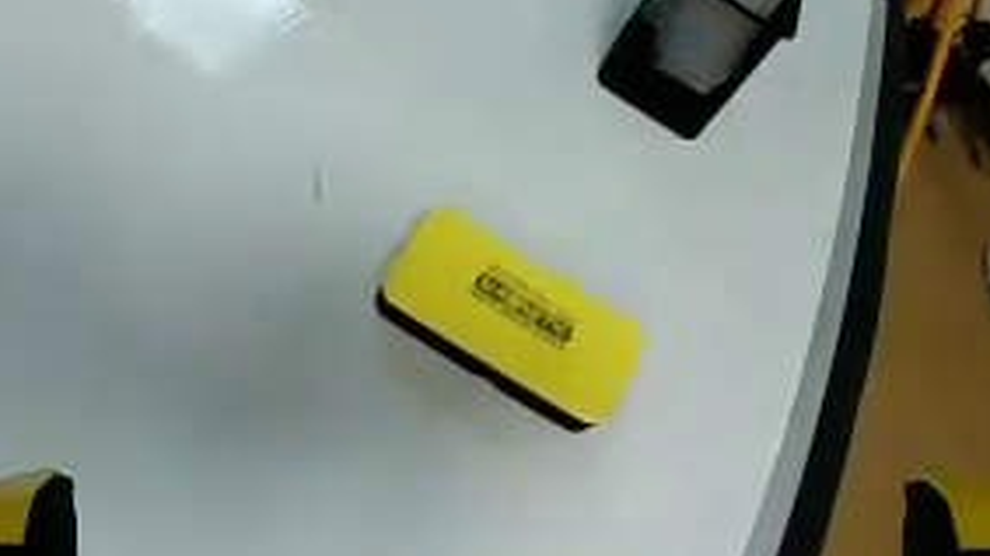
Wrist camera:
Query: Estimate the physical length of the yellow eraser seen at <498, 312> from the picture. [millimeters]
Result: About 111 mm.
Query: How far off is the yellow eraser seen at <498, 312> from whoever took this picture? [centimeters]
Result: About 29.5 cm.
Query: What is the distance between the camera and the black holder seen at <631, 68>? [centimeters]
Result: About 42.7 cm.
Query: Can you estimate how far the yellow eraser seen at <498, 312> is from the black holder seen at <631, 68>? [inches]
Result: About 7.7 in.
